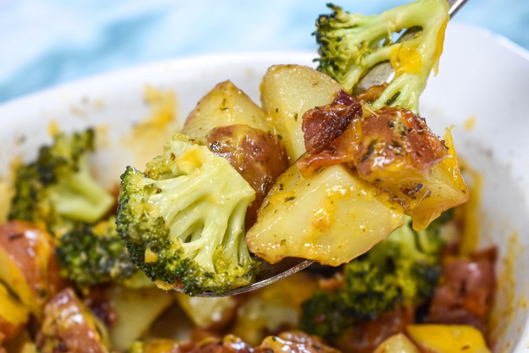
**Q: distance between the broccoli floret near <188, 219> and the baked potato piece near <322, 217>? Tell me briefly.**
Estimated: 35mm.

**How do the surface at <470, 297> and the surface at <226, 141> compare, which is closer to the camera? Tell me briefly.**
Pretty sure it's the surface at <226, 141>.

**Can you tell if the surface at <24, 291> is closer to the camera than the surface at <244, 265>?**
nope

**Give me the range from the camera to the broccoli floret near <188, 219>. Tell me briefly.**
Maybe 181mm.

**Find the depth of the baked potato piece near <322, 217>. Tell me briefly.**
It's roughly 170mm from the lens.

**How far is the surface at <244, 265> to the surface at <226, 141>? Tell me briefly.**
~33mm

